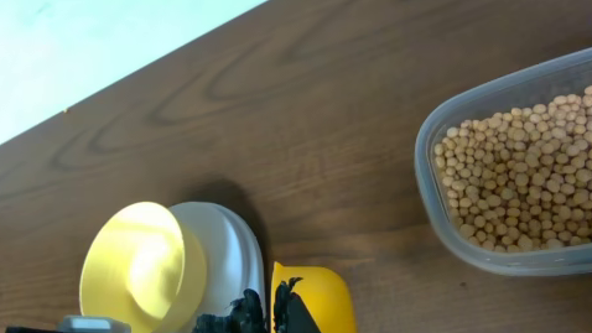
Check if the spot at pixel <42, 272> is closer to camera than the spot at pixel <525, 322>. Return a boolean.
false

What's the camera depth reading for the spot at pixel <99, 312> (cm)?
32.6 centimetres

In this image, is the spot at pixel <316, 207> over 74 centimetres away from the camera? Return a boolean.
false

